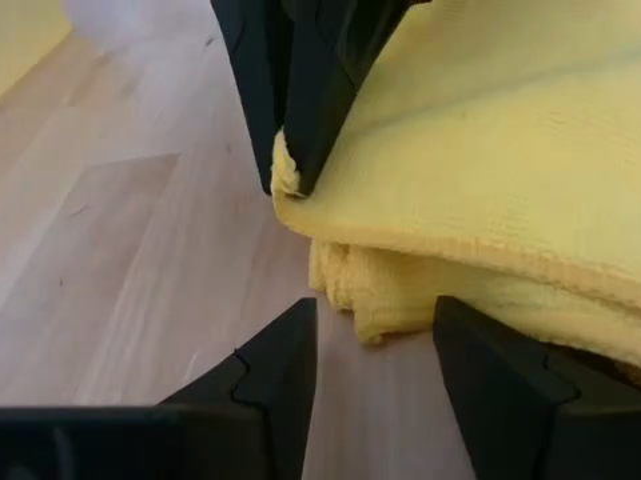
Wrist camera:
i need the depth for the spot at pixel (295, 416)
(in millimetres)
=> 78 mm
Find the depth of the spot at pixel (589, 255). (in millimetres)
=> 82 mm
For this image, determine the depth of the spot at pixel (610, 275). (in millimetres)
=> 79 mm
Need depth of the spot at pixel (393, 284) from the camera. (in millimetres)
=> 110 mm
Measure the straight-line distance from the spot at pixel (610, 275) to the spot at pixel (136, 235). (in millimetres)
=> 142 mm
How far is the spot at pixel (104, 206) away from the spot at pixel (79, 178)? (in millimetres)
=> 28 mm
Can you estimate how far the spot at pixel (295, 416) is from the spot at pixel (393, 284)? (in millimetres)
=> 44 mm
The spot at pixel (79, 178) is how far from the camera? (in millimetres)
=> 185 mm
